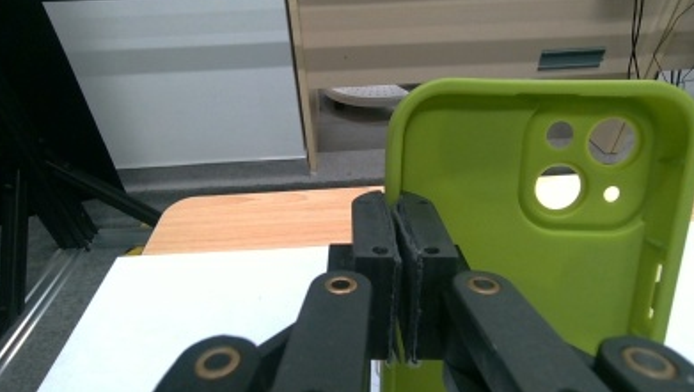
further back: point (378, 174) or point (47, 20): point (378, 174)
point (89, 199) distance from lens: 1.27m
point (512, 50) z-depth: 1.26m
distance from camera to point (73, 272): 1.17m
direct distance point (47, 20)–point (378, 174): 1.04m
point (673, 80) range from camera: 1.34m
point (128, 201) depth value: 1.19m
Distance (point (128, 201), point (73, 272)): 0.27m
